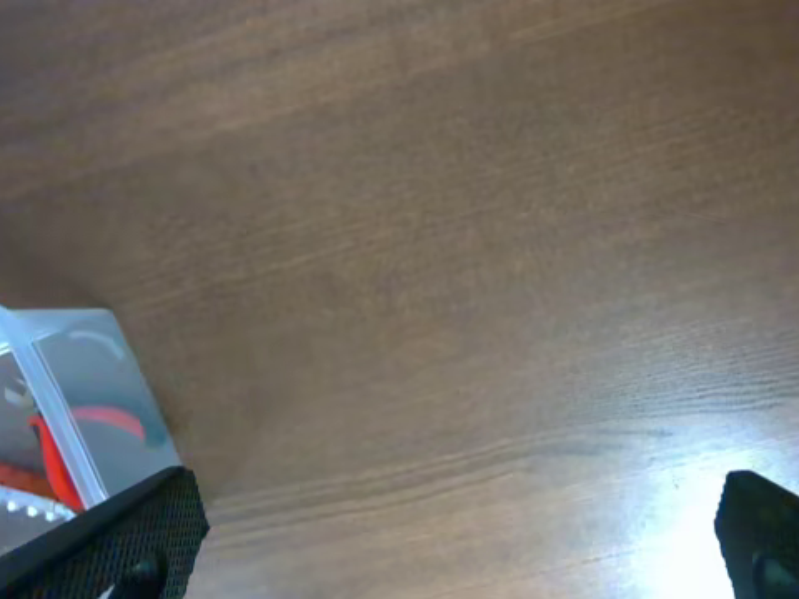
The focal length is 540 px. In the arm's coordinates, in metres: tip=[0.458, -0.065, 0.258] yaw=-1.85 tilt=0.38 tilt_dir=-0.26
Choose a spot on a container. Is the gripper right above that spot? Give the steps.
Container: at (29, 366)
Where the gripper would land: (459, 330)
Gap right in the image ≈ -0.216 m
Gap up in the image ≈ -0.011 m
Image right, in the arm's axes = (cos(yaw), sin(yaw)) = (cos(-1.85), sin(-1.85)) = (-0.276, -0.961)
Image up, in the arm's axes = (-sin(yaw), cos(yaw)) = (0.961, -0.276)
Move = gap right × image right + gap up × image up = -0.216 × (-0.276, -0.961) + (-0.011) × (0.961, -0.276) = (0.049, 0.211) m
Goal = tip + move = (0.458, -0.065) + (0.049, 0.211) = (0.507, 0.146) m
Length of the move = √(0.049² + 0.211²) = 0.217 m
Lined up (within 0.02 m)? 0.217 ≥ 0.02, so no
